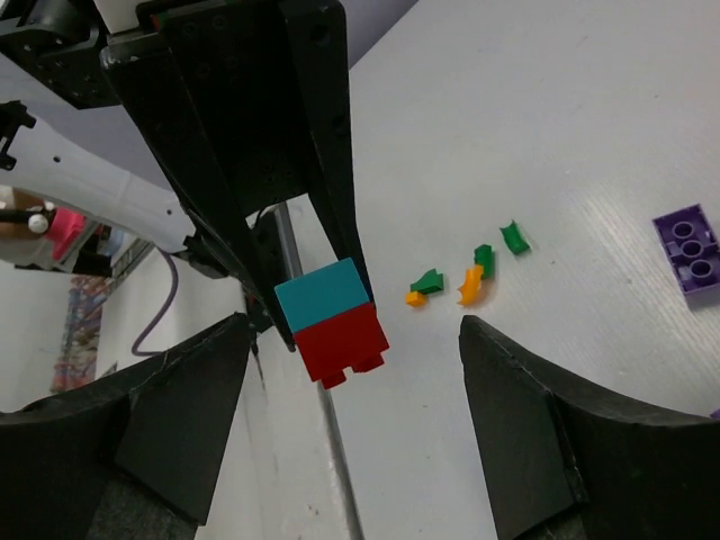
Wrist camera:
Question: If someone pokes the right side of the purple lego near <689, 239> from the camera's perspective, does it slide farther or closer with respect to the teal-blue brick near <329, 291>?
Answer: Closer

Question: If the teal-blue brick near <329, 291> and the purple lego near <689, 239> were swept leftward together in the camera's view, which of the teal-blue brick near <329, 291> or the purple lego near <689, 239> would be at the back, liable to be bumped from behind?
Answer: The purple lego

